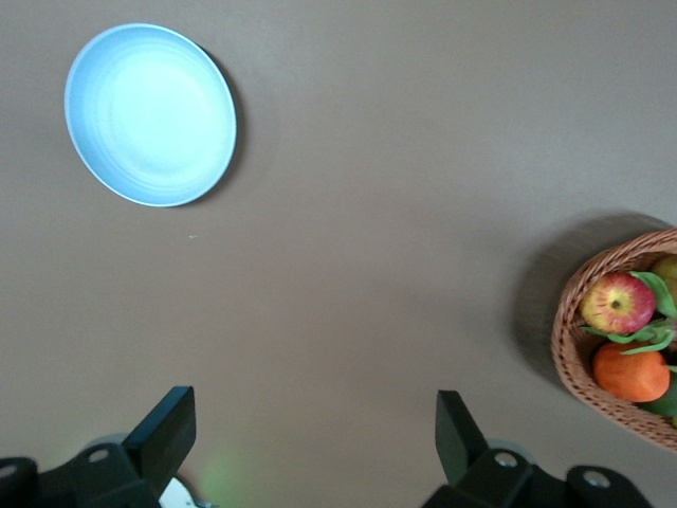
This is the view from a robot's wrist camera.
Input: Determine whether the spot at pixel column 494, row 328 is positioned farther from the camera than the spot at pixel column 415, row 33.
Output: Yes.
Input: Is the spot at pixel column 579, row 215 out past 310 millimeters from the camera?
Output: Yes.
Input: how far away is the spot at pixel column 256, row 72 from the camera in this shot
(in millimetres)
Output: About 471 millimeters.
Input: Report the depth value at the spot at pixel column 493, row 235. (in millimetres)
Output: About 512 millimeters.
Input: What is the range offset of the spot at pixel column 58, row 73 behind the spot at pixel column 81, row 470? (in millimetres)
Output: About 386 millimeters.
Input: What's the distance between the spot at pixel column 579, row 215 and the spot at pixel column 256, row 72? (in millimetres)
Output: About 423 millimeters.
